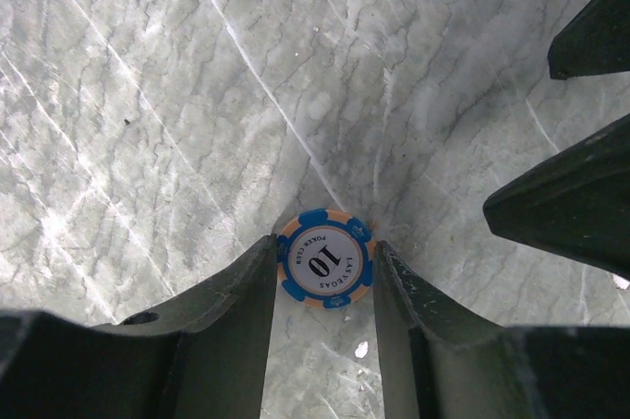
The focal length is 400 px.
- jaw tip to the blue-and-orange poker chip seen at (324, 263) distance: 0.7 centimeters
